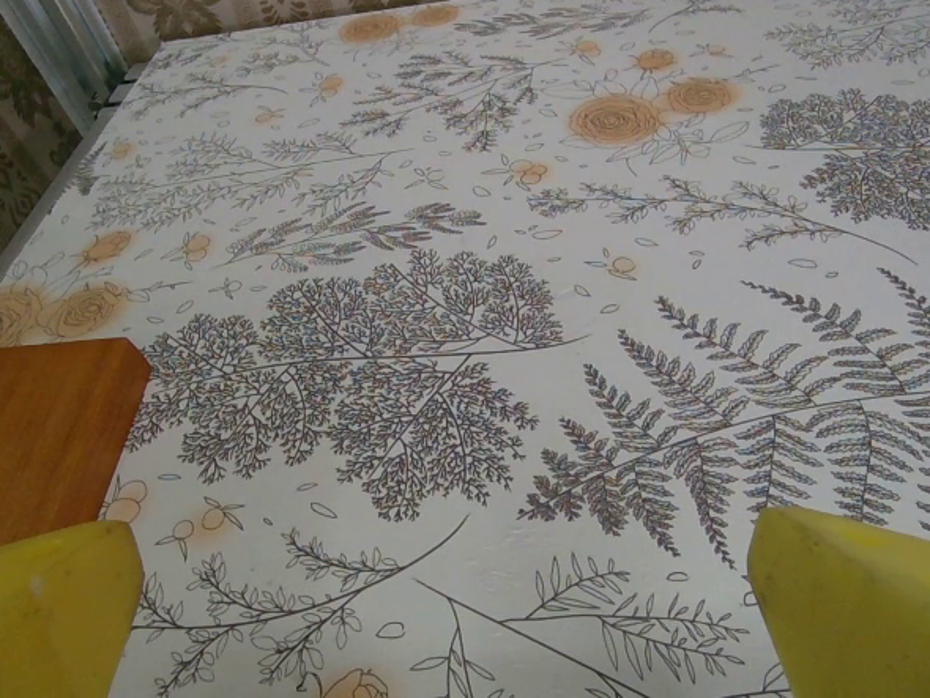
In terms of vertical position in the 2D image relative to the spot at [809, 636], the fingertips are further up.
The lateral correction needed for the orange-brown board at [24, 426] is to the left.
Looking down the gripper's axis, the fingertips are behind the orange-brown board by 3.6 inches.
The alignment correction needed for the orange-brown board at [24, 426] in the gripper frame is 5.2 inches left and 1.7 inches down.
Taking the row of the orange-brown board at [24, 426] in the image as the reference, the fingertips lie below it.
